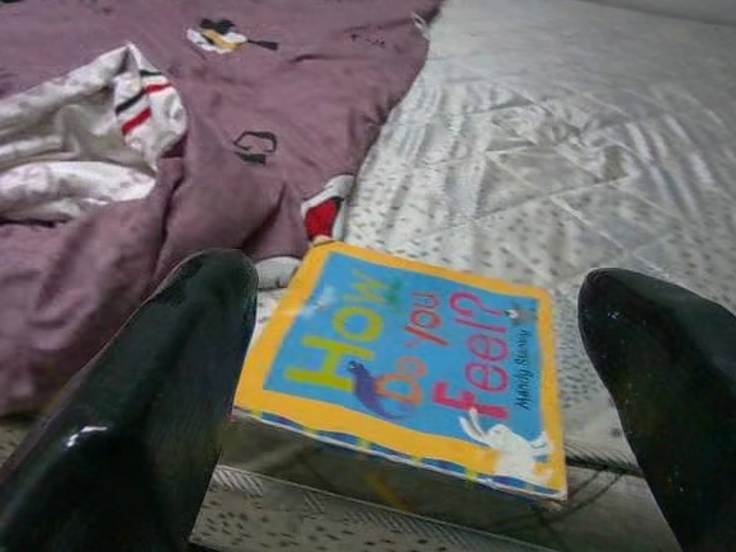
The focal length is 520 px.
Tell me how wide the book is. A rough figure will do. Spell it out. One hundred eighty-seven millimetres.
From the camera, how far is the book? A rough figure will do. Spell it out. Three hundred nineteen millimetres.
